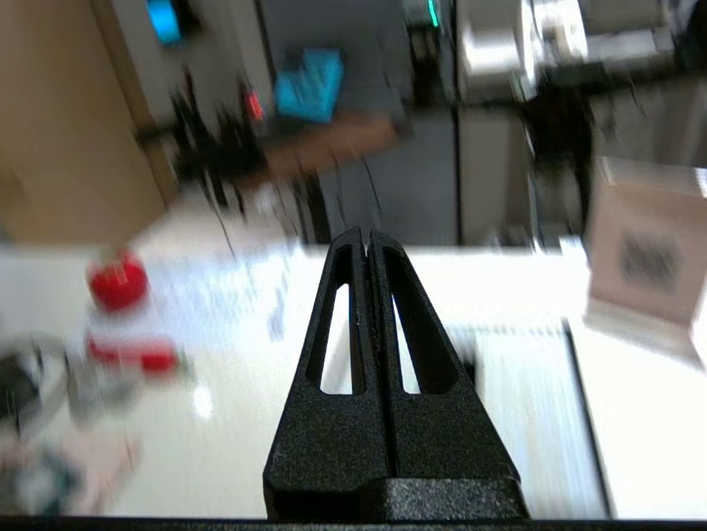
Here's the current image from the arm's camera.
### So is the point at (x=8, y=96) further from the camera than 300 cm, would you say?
Nope.

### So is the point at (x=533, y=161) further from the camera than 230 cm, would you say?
Nope.

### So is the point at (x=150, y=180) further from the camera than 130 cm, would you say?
Yep.

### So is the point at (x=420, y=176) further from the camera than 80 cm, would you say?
Yep.

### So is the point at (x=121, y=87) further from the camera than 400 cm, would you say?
Nope.

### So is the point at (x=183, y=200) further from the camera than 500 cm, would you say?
Nope.

